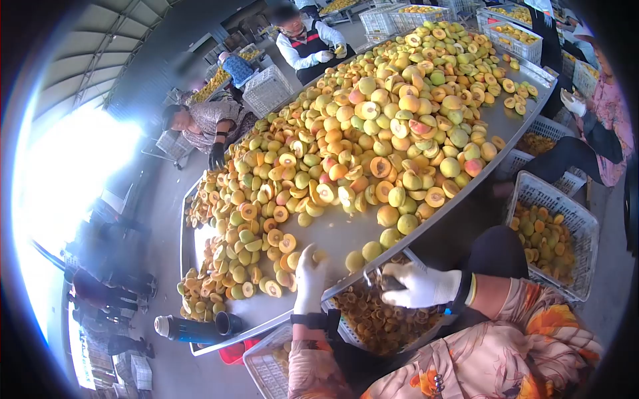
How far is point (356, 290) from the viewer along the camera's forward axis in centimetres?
72.1

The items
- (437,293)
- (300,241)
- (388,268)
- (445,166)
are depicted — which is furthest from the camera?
(300,241)

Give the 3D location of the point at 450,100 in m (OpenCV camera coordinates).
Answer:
(0.394, -0.341, 0.512)

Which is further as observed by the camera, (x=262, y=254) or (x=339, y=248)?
(x=262, y=254)

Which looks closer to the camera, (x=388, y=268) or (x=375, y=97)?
(x=388, y=268)

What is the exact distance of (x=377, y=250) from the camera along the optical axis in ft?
1.758

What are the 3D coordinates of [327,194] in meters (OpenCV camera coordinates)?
(-0.005, -0.036, 0.642)

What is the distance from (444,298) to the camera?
27.8 centimetres

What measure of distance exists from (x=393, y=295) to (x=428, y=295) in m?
0.063

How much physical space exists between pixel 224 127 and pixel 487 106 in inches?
51.05

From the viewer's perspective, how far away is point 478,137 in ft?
1.609

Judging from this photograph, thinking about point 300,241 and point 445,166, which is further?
point 300,241

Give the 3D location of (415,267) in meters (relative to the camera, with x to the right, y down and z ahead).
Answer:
(0.145, 0.103, 0.314)

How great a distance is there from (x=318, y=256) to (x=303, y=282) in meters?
0.094

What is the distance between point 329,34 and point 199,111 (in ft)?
3.485

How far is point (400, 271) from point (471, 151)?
42.1 cm

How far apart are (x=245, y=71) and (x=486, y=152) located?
3342mm

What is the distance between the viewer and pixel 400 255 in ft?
2.281

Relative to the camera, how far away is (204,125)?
1.140 m

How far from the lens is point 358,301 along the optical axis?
692 millimetres

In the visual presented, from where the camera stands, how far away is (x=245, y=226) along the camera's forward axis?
75.0 cm

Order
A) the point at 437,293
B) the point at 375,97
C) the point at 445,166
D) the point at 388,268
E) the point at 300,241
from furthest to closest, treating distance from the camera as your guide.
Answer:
the point at 300,241
the point at 375,97
the point at 445,166
the point at 388,268
the point at 437,293

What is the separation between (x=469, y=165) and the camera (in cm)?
47.6
